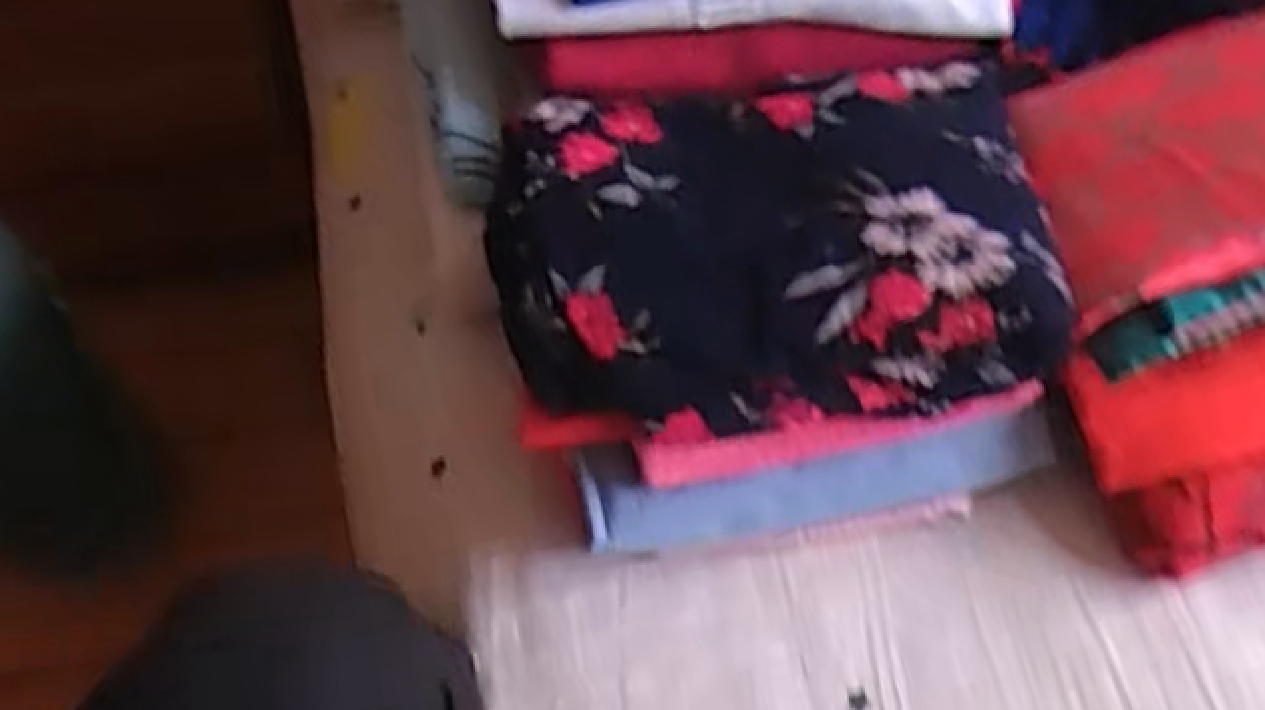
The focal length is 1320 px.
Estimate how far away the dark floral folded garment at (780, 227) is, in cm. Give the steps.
Endpoints: (488, 275), (1050, 223)
Physical span ≈ 24.3 cm
Apparent span = sqrt((1050 - 488)^2 + (275 - 223)^2) = 564 px
Depth = focal length * physical span / apparent span = 1320 * 24.3 / 564 = 56.9 cm
